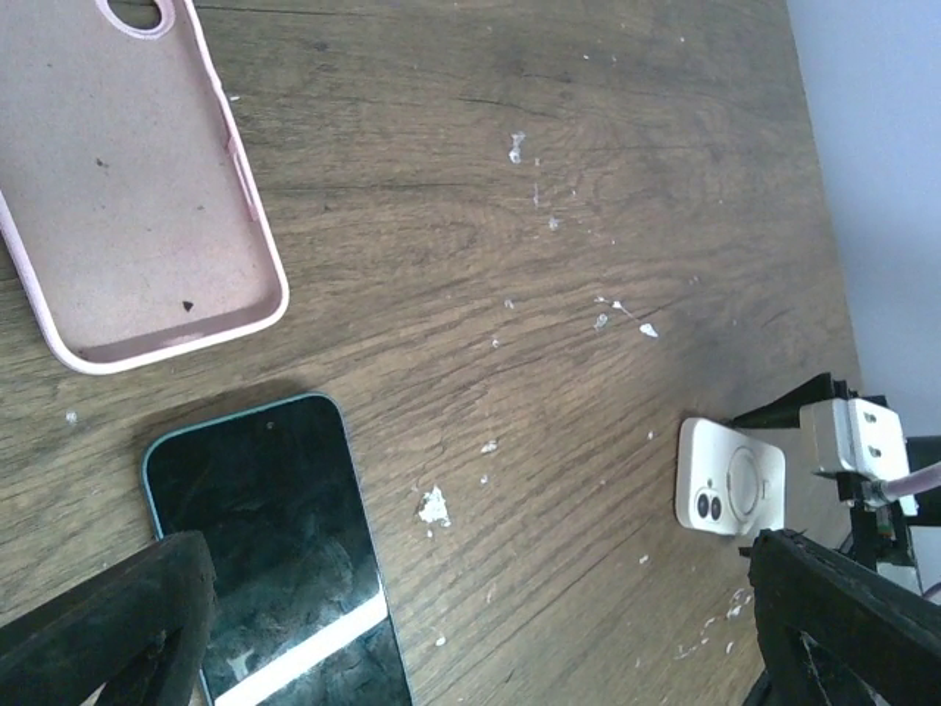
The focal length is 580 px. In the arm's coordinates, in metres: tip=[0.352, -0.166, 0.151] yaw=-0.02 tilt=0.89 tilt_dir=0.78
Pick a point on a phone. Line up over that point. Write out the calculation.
Phone: at (259, 478)
Going straight down, the gripper lands at: (228, 508)
Offset right in the image ≈ 0.011 m
Offset up in the image ≈ 0.009 m
Image right, in the arm's axes = (cos(yaw), sin(yaw)) = (cos(-0.02), sin(-0.02)) = (1.000, -0.020)
Image up, in the arm's axes = (-sin(yaw), cos(yaw)) = (0.020, 1.000)
Move = offset right · image right + offset up · image up = 0.011 · (1.000, -0.020) + 0.009 · (0.020, 1.000) = (0.011, 0.009) m
Goal = tip + move = (0.352, -0.166) + (0.011, 0.009) = (0.363, -0.157) m
Length of the move = √(0.011² + 0.009²) = 0.014 m
Lined up before the move (within 0.02 m)? 0.014 < 0.02, so yes
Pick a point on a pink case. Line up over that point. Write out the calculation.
Pink case: at (136, 228)
Going straight down, the gripper lands at: (228, 508)
Offset right in the image ≈ -0.034 m
Offset up in the image ≈ 0.092 m
Image right, in the arm's axes = (cos(yaw), sin(yaw)) = (cos(-0.02), sin(-0.02)) = (1.000, -0.020)
Image up, in the arm's axes = (-sin(yaw), cos(yaw)) = (0.020, 1.000)
Move = offset right · image right + offset up · image up = -0.034 · (1.000, -0.020) + 0.092 · (0.020, 1.000) = (-0.032, 0.093) m
Goal = tip + move = (0.352, -0.166) + (-0.032, 0.093) = (0.320, -0.073) m
Length of the move = √((-0.032)² + 0.093²) = 0.098 m
Lined up before the move (within 0.02 m)? 0.098 ≥ 0.02, so no
